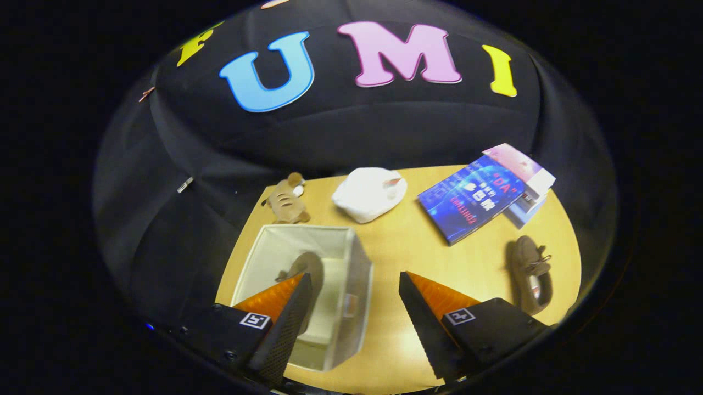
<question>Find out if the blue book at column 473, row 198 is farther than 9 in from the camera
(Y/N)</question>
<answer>Y</answer>
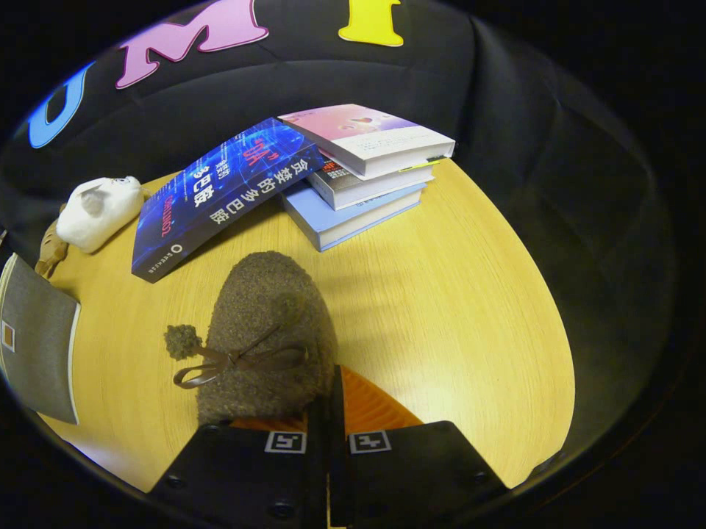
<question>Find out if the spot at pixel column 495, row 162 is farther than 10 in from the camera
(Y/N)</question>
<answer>Y</answer>
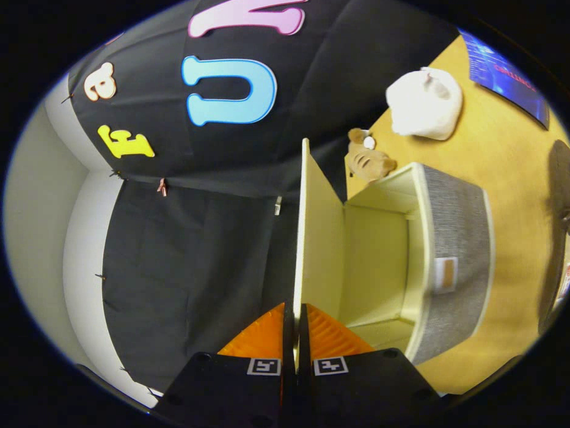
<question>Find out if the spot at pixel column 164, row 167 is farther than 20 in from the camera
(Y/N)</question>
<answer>Y</answer>
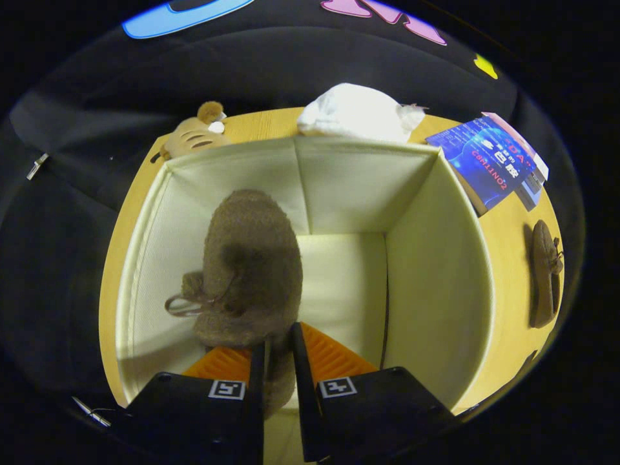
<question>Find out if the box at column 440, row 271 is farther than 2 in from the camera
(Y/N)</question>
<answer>Y</answer>
